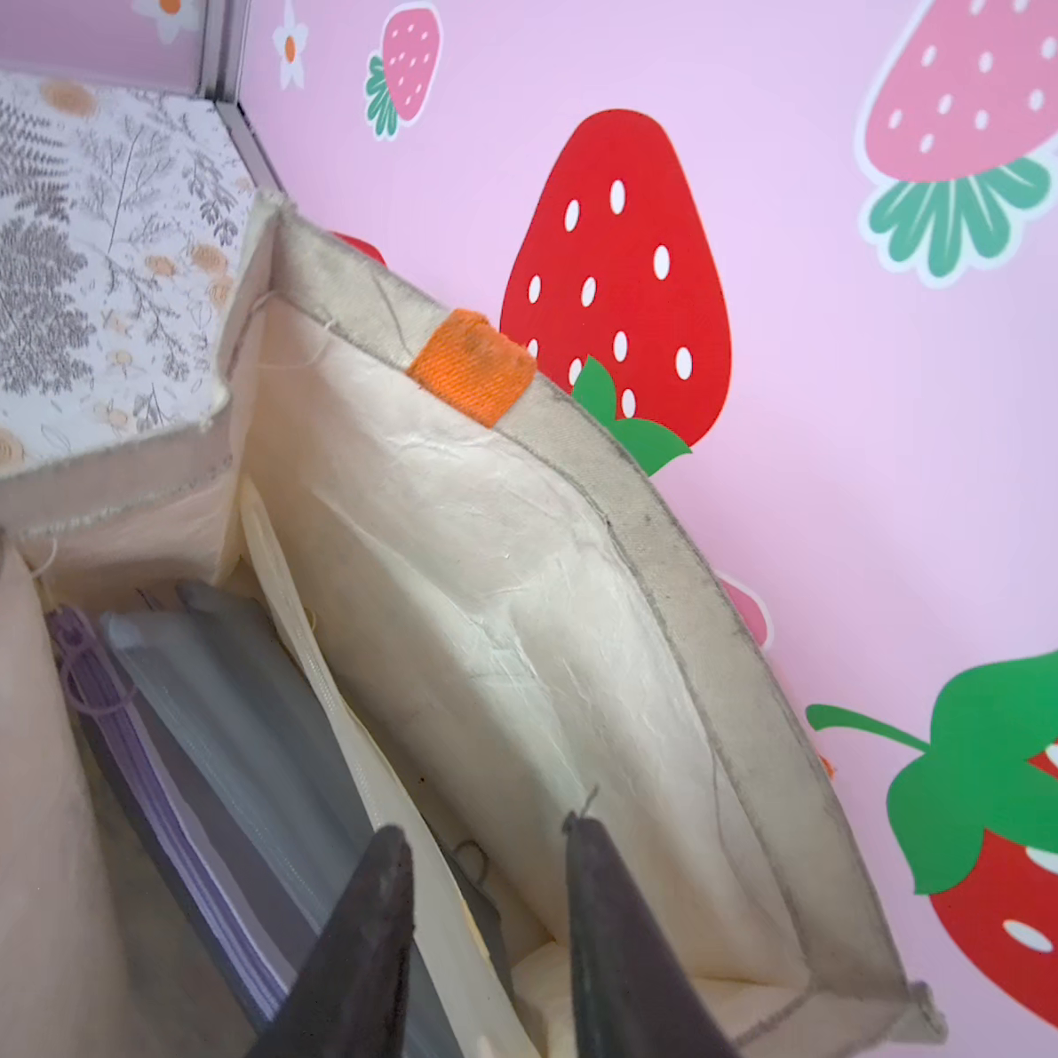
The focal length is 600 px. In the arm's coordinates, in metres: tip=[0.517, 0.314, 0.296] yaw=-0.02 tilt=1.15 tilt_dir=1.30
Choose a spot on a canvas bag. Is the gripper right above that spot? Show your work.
Canvas bag: at (521, 573)
Where the gripper would land: (271, 922)
Error right in the image ≈ 0.079 m
Error up in the image ≈ 0.133 m
Image right, in the arm's axes = (cos(yaw), sin(yaw)) = (cos(-0.02), sin(-0.02)) = (1.000, -0.020)
Image up, in the arm's axes = (-sin(yaw), cos(yaw)) = (0.020, 1.000)
Move = error right × image right + error up × image up = 0.079 × (1.000, -0.020) + 0.133 × (0.020, 1.000) = (0.082, 0.131) m
New position = tip + move = (0.517, 0.314) + (0.082, 0.131) = (0.599, 0.445) m
Distance to move = √(0.082² + 0.131²) = 0.155 m
Lined up (within 0.02 m)? 0.155 ≥ 0.02, so no
